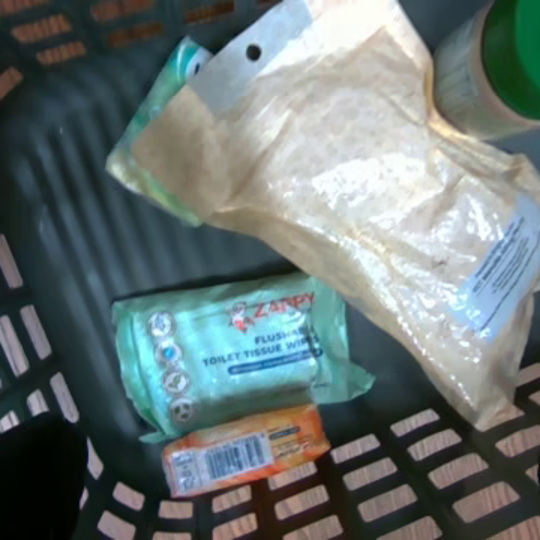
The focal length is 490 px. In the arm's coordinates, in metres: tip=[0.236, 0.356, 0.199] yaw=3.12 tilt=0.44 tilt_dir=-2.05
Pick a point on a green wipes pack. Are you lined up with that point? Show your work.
Green wipes pack: at (234, 350)
Spot straight below the gripper: (242, 317)
Error right in the image ~ -0.004 m
Error up in the image ~ -0.017 m
Image right, in the arm's axes = (cos(yaw), sin(yaw)) = (cos(3.12), sin(3.12)) = (-1.000, 0.022)
Image up, in the arm's axes = (-sin(yaw), cos(yaw)) = (-0.022, -1.000)
Move = error right * image right + error up * image up = -0.004 * (-1.000, 0.022) + (-0.017) * (-0.022, -1.000) = (0.004, 0.017) m
Goal = tip + move = (0.236, 0.356) + (0.004, 0.017) = (0.240, 0.373) m
Length of the move = sqrt(0.004**2 + 0.017**2) = 0.017 m
Lined up (within 0.02 m)? 0.017 < 0.02, so yes
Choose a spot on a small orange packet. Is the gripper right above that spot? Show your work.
Small orange packet: at (243, 450)
Spot straight below the gripper: (242, 317)
Error right in the image ~ -0.002 m
Error up in the image ~ -0.058 m
Image right, in the arm's axes = (cos(yaw), sin(yaw)) = (cos(3.12), sin(3.12)) = (-1.000, 0.022)
Image up, in the arm's axes = (-sin(yaw), cos(yaw)) = (-0.022, -1.000)
Move = error right * image right + error up * image up = -0.002 * (-1.000, 0.022) + (-0.058) * (-0.022, -1.000) = (0.003, 0.058) m
Goal = tip + move = (0.236, 0.356) + (0.003, 0.058) = (0.239, 0.414) m
Length of the move = sqrt(0.003**2 + 0.058**2) = 0.058 m
Lined up (within 0.02 m)? 0.058 >= 0.02, so no
